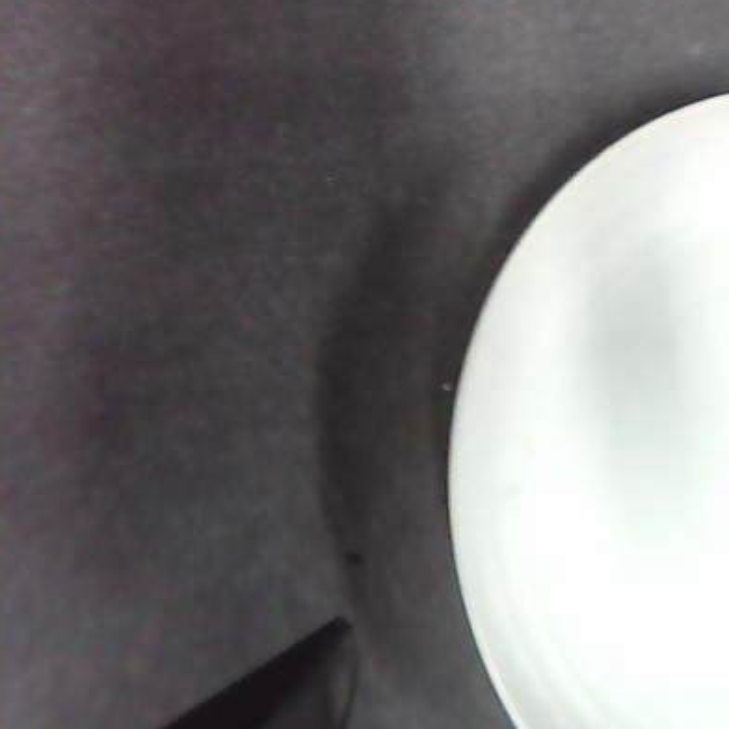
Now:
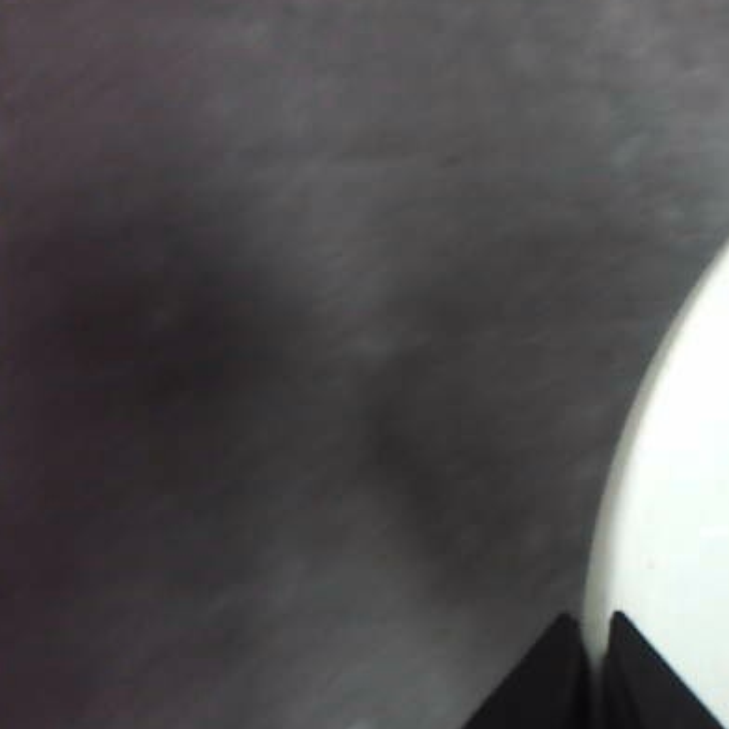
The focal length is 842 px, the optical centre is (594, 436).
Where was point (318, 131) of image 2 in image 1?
out of view
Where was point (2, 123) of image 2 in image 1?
out of view
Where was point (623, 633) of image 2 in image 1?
on the gripper
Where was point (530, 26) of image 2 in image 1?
out of view
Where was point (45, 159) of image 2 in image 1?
out of view
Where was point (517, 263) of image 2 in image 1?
out of view
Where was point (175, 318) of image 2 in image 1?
out of view
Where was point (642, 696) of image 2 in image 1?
on the gripper
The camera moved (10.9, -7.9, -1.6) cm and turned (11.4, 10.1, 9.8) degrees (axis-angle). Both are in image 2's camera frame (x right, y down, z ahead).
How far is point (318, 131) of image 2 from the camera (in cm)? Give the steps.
Same point in image 1: out of view, so can't triangulate
Estimated depth ≈ 33.4 cm
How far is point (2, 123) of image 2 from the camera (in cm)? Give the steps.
Same point in image 1: out of view, so can't triangulate
Estimated depth ≈ 28.6 cm
